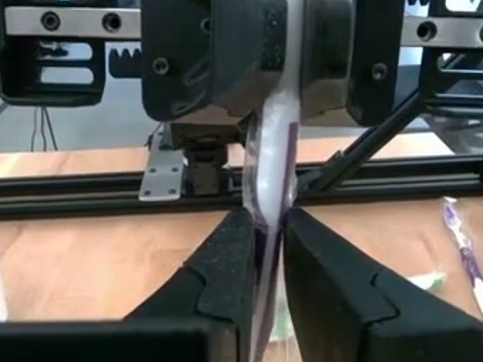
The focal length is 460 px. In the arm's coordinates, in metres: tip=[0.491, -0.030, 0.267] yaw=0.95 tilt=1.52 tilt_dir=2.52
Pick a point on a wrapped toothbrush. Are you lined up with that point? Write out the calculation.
Wrapped toothbrush: pixel (268, 217)
Spot straight below the gripper: (261, 223)
Offset right in the image: about 0.001 m
Offset up in the image: about -0.009 m
Image right, in the arm's axes = (cos(yaw), sin(yaw)) = (cos(0.95), sin(0.95)) = (0.582, 0.813)
Image up, in the arm's axes = (-sin(yaw), cos(yaw)) = (-0.813, 0.582)
Move = offset right * image right + offset up * image up = 0.001 * (0.582, 0.813) + (-0.009) * (-0.813, 0.582) = (0.008, -0.004) m
Goal = tip + move = (0.491, -0.030) + (0.008, -0.004) = (0.499, -0.034) m
Distance to move = sqrt(0.008^2 + (-0.004)^2) = 0.009 m
Lined up (within 0.02 m)? 0.009 < 0.02, so yes
